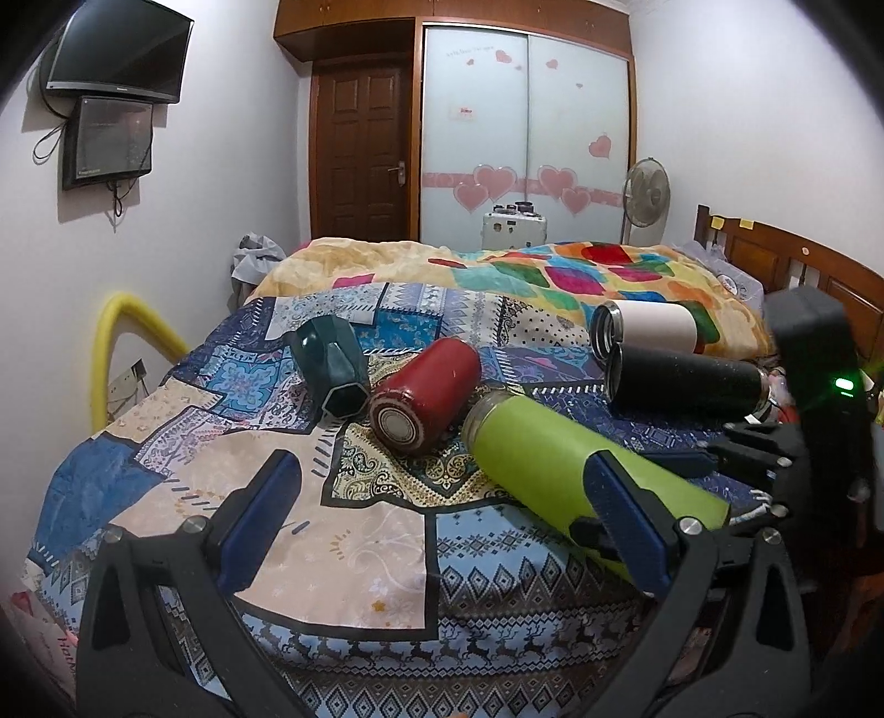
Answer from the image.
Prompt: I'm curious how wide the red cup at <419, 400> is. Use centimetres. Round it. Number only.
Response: 6

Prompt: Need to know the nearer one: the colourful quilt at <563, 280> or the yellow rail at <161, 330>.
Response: colourful quilt

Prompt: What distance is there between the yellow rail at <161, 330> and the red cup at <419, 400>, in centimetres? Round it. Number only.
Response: 130

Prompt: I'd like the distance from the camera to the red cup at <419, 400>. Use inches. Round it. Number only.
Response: 9

